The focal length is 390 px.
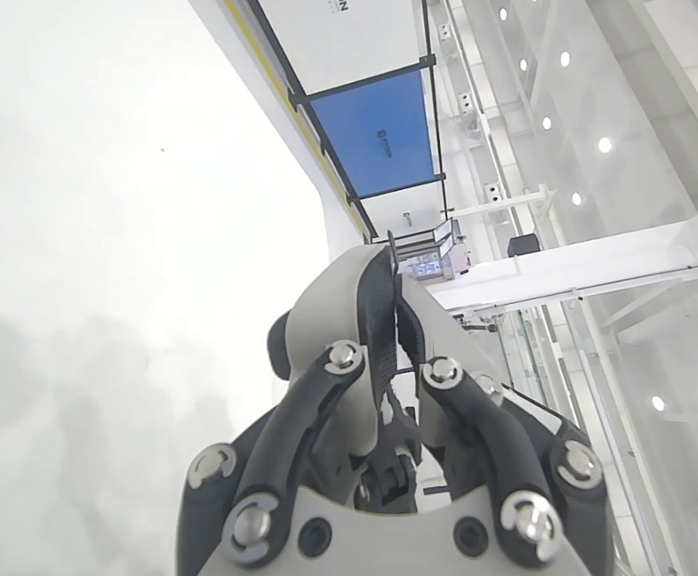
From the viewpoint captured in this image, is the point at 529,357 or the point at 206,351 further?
the point at 529,357

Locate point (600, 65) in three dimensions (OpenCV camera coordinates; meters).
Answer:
(2.781, -2.480, 3.724)

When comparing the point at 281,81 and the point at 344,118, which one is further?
the point at 344,118

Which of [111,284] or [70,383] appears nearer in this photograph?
[70,383]

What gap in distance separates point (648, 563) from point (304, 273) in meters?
5.67

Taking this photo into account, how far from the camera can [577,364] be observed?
4.77m

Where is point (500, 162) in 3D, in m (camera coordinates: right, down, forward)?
(2.247, -1.851, 5.204)

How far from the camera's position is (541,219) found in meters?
5.06

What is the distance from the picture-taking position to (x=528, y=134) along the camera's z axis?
509.6 centimetres

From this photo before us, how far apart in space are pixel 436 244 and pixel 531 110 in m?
2.58

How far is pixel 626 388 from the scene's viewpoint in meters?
4.33

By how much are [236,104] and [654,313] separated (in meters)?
4.83

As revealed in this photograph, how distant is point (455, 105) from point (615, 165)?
2383 millimetres

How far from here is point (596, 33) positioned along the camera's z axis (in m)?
3.73

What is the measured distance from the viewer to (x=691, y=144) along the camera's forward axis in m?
3.05

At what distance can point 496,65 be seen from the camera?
5229 mm

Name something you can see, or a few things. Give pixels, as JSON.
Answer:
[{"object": "strap", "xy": [394, 252]}]

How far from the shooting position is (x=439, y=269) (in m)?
4.28
